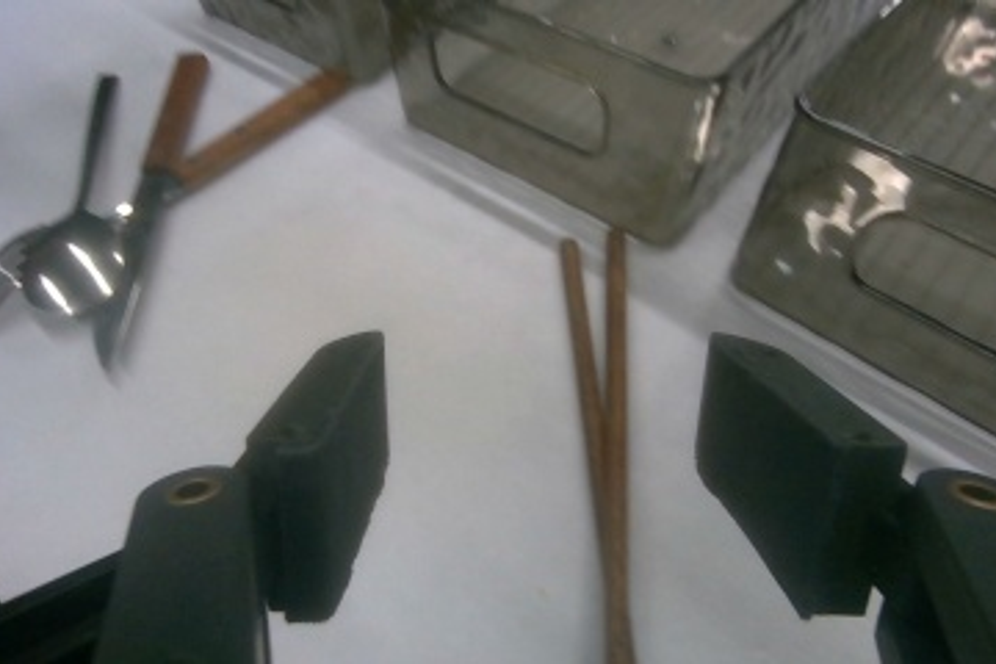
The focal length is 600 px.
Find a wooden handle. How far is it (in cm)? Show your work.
Location: (319, 89)
Edges: (179, 182), (344, 75)
Apparent size = √((344 - 179)² + (182 - 75)²) = 197 px
Physical size ≈ 9.9 cm
Distance from the camera = focal length · physical size / apparent size = 600 · 9.9 / 197 = 30.2 cm
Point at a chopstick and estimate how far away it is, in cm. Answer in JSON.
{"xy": [604, 424], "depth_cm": 19.9}
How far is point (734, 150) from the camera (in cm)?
23.3
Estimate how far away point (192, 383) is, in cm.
22.0
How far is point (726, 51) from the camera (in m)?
0.31
